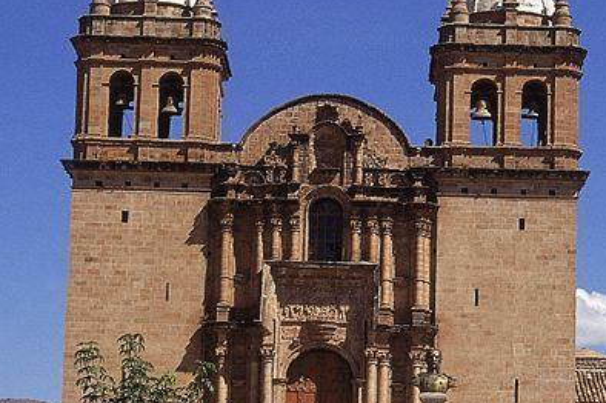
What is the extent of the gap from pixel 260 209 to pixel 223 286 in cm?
203

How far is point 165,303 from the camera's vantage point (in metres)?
39.6

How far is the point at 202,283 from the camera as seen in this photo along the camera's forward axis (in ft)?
130

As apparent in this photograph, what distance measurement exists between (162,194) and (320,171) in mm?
3813

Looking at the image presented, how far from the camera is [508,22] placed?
41.1m

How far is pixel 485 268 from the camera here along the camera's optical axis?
129 ft

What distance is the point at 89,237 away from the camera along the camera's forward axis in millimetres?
39781

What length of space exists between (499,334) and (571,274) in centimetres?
224

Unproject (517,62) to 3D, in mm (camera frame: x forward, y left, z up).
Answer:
(40656, -5243, 3408)

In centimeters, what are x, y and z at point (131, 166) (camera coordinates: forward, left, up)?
(3992, 405, 81)

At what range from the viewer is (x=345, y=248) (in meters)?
39.9

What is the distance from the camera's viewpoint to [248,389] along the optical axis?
3917cm

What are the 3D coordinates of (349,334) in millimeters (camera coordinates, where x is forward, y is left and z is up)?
(39662, -1114, -3172)

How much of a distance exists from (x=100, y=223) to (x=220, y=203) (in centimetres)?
287

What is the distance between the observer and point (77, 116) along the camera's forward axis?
133ft

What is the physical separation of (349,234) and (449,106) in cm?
398

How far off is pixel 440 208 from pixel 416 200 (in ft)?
2.11

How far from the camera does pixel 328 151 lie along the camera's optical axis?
4024 centimetres
